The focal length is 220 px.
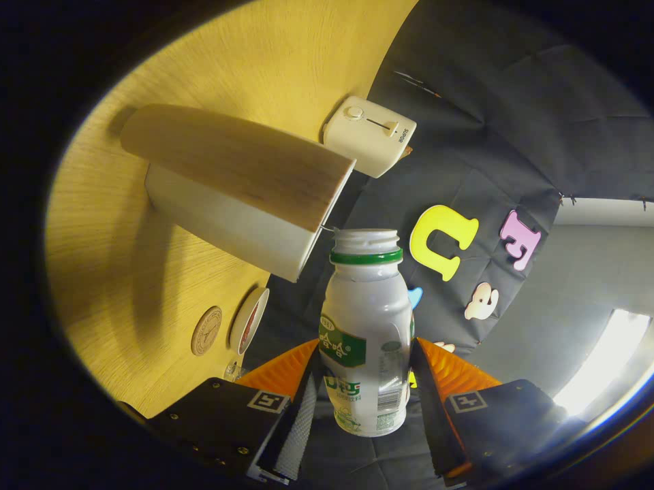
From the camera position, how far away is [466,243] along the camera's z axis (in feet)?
3.327

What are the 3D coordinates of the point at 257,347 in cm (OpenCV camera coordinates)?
(-37.3, 57.2, 97.7)

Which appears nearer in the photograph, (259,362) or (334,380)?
(334,380)

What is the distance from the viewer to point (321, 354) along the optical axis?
0.119 meters

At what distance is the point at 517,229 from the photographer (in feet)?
3.384

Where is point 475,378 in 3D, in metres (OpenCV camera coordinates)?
(0.065, 0.073, 0.069)

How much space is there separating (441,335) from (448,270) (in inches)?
17.65

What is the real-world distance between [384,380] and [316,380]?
0.127 ft

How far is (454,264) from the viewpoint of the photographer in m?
1.012

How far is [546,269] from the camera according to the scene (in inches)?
44.07

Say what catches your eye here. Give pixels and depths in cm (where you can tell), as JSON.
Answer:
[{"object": "worktop", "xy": [135, 273]}, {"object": "round coaster", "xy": [206, 331], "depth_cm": 28.2}, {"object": "cup", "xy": [248, 320]}, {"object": "toaster", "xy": [368, 136], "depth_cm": 46.9}, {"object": "wood-topped box", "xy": [238, 187]}, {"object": "bottle", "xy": [365, 333], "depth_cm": 9.7}]

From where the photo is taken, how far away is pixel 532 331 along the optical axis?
1071 mm

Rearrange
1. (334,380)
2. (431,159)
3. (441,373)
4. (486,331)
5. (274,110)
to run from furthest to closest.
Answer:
(486,331)
(431,159)
(274,110)
(334,380)
(441,373)

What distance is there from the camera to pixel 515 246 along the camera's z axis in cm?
104.6

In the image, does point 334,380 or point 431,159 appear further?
point 431,159

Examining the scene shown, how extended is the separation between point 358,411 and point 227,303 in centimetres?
34.2

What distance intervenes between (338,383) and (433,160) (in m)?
1.128

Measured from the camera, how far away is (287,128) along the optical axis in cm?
27.9
